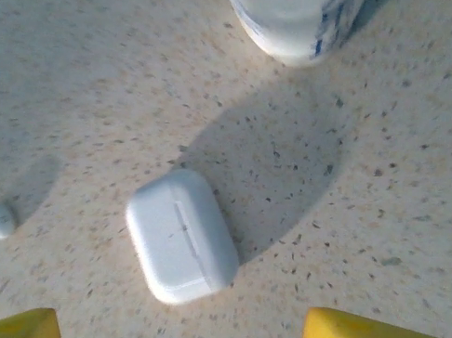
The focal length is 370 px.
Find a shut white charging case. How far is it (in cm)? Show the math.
Position in the image: (182, 235)
Edge pixels: (157, 179), (203, 296)
Apparent span = √((203 - 157)² + (296 - 179)²) = 126 px
Physical span ≈ 5.7 cm
Depth = focal length × physical span / apparent span = 370 × 5.7 / 126 = 16.7 cm
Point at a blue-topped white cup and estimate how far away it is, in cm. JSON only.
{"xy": [299, 7], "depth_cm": 11.9}
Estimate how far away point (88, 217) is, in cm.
20.5
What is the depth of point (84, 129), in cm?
21.4
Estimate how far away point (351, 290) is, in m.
0.157
